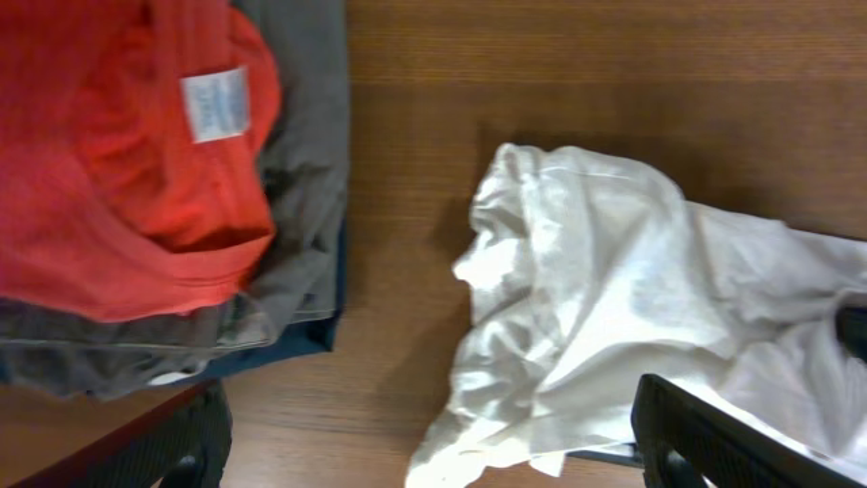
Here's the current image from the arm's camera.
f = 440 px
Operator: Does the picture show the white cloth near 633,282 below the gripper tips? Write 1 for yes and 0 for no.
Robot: 0
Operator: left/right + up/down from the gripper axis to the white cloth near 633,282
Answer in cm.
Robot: right 12 / down 6
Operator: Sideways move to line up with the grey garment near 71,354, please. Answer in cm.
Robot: left 24
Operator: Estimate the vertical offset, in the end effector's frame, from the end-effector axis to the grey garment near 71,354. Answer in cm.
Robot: down 12
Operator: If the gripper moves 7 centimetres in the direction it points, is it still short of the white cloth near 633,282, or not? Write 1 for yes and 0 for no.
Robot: 1
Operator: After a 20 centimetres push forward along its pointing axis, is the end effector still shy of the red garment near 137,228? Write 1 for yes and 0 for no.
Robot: 0
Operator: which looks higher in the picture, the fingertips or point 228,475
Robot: the fingertips
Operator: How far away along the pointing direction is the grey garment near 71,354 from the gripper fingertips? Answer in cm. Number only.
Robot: 15
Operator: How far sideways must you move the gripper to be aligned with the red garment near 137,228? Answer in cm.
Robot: left 16
